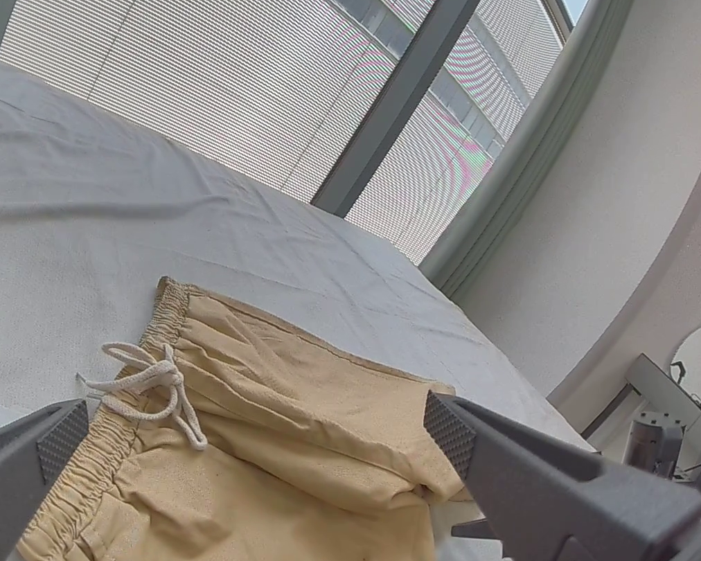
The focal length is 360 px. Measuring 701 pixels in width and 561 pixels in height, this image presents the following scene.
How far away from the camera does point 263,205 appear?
3.021 ft

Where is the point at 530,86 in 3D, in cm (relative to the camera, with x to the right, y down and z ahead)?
(105.6, -100.6, 179.0)

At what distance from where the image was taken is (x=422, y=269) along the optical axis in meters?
1.986

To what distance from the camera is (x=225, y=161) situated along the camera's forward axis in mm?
1210

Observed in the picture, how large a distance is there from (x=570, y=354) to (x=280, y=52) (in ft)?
6.363

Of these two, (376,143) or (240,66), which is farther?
(376,143)

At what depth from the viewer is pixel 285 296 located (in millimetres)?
562

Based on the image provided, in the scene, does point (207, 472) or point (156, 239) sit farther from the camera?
point (156, 239)

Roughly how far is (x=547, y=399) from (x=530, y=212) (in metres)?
1.026

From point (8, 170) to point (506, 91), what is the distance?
2.058 metres

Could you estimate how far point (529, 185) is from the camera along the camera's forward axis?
1.945 meters

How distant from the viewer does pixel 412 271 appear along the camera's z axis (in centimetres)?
148.9

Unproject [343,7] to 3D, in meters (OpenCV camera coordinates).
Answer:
(0.030, -0.989, 1.106)

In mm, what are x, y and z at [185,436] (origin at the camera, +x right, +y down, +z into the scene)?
(-111, 116, 233)

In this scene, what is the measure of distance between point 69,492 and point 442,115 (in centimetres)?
175.2

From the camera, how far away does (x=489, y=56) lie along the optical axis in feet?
4.983

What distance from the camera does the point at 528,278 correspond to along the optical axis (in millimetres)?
2014

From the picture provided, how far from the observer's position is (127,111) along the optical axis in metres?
0.900

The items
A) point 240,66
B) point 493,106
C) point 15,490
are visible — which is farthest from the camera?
point 493,106

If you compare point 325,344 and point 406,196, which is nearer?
point 325,344

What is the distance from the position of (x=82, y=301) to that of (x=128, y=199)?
0.252 m

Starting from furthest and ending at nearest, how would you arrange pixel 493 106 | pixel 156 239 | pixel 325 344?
pixel 493 106 → pixel 325 344 → pixel 156 239

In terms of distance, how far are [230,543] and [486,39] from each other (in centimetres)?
192.7
